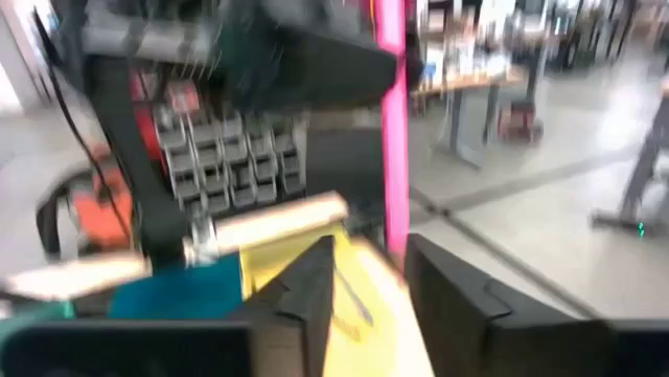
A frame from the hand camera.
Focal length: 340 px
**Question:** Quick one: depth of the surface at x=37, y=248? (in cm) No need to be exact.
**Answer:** about 208 centimeters

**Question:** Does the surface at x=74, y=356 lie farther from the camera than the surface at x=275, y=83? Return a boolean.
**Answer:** false

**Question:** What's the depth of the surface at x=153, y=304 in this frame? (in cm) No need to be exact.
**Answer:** about 54 centimeters

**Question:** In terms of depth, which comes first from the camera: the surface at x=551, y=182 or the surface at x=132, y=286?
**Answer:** the surface at x=132, y=286

